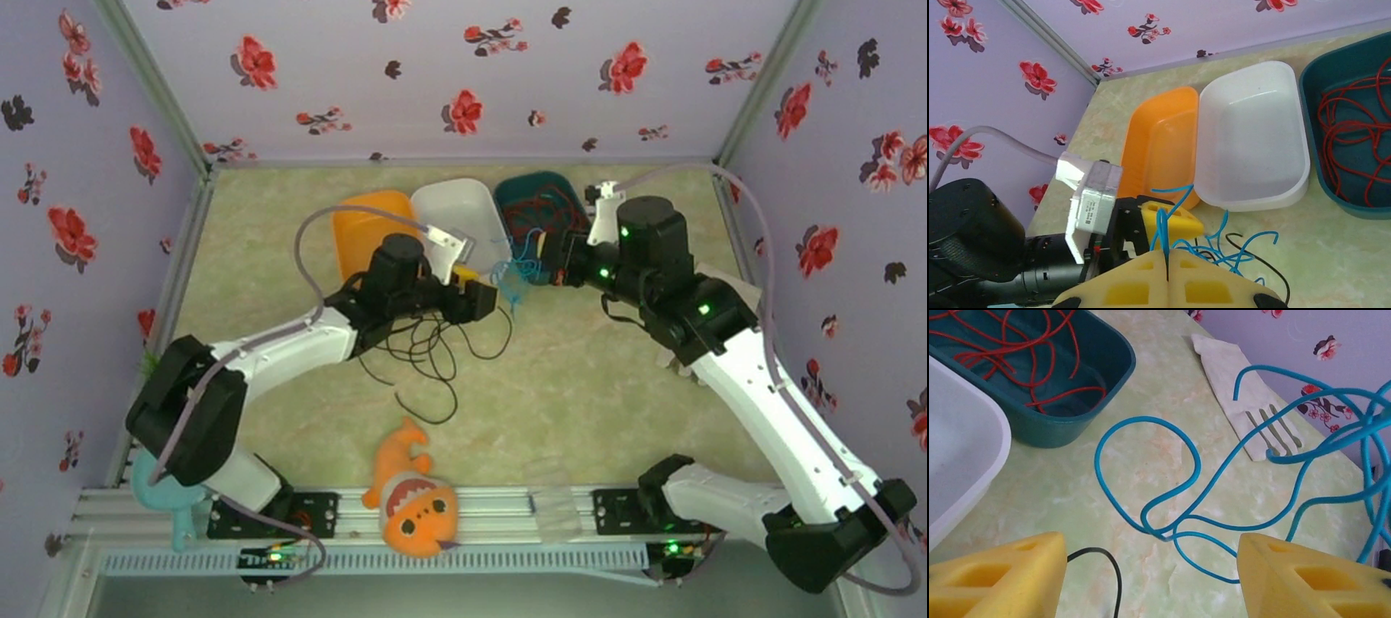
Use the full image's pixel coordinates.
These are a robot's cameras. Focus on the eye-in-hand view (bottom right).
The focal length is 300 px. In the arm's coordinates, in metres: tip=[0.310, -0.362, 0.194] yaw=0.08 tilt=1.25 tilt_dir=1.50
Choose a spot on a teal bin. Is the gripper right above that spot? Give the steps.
Teal bin: at (1112, 368)
Where the gripper would land: (1053, 615)
Error right in the picture ≈ 0.005 m
Error up in the picture ≈ 0.251 m
Picture right, in the arm's axes = (cos(yaw), sin(yaw)) = (cos(0.08), sin(0.08)) = (0.997, 0.080)
Picture up, in the arm's axes = (-sin(yaw), cos(yaw)) = (-0.080, 0.997)
Move = error right × picture right + error up × picture up = 0.005 × (0.997, 0.080) + 0.251 × (-0.080, 0.997) = (-0.015, 0.251) m
Target = tip + move = (0.310, -0.362) + (-0.015, 0.251) = (0.295, -0.111) m
Distance to move = √((-0.015)² + 0.251²) = 0.251 m
Lined up (within 0.02 m)? 0.251 ≥ 0.02, so no
